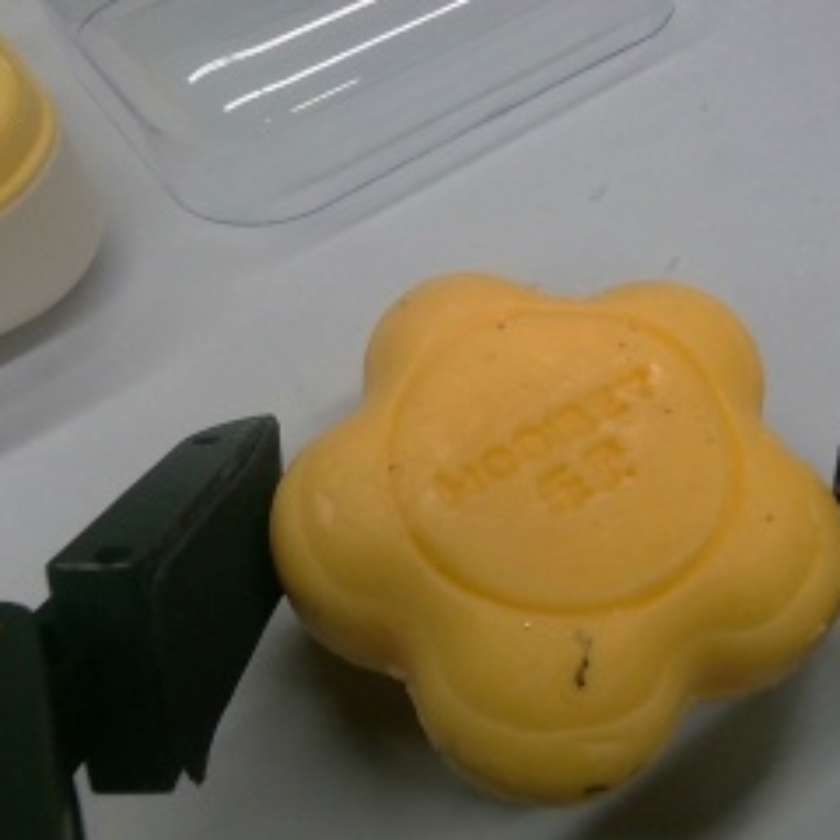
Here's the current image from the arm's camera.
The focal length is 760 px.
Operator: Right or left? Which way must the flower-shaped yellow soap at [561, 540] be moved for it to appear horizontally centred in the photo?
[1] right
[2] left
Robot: [2]
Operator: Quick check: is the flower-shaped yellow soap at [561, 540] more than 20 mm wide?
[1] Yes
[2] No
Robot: [1]
